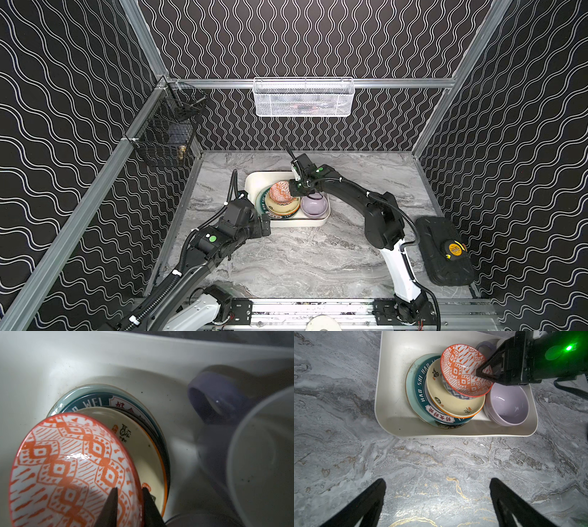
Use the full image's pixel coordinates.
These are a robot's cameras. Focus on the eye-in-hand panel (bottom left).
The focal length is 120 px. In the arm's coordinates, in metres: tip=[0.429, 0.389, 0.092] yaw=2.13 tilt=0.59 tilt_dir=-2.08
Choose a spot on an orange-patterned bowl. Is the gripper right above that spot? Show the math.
Orange-patterned bowl: at (66, 470)
Spot straight below the gripper: (127, 494)
Gap right in the image: about -0.072 m
Gap up in the image: about 0.007 m
Image right, in the arm's axes = (cos(yaw), sin(yaw)) = (cos(2.13), sin(2.13)) = (-0.531, 0.848)
Image up, in the arm's axes = (-sin(yaw), cos(yaw)) = (-0.848, -0.531)
Move = gap right * image right + gap up * image up = -0.072 * (-0.531, 0.848) + 0.007 * (-0.848, -0.531) = (0.032, -0.065) m
Goal = tip + move = (0.429, 0.389) + (0.032, -0.065) = (0.461, 0.324) m
Distance to move = sqrt(0.032^2 + (-0.065)^2) = 0.072 m
Lined up (within 0.02 m)? 0.072 >= 0.02, so no
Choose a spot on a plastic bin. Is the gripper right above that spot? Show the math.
Plastic bin: at (37, 367)
Spot straight below the gripper: (127, 494)
Gap right in the image: about -0.163 m
Gap up in the image: about 0.140 m
Image right, in the arm's axes = (cos(yaw), sin(yaw)) = (cos(2.13), sin(2.13)) = (-0.531, 0.848)
Image up, in the arm's axes = (-sin(yaw), cos(yaw)) = (-0.848, -0.531)
Move = gap right * image right + gap up * image up = -0.163 * (-0.531, 0.848) + 0.140 * (-0.848, -0.531) = (-0.032, -0.213) m
Goal = tip + move = (0.429, 0.389) + (-0.032, -0.213) = (0.397, 0.176) m
Distance to move = sqrt((-0.032)^2 + (-0.213)^2) = 0.215 m
Lined up (within 0.02 m)? 0.215 >= 0.02, so no
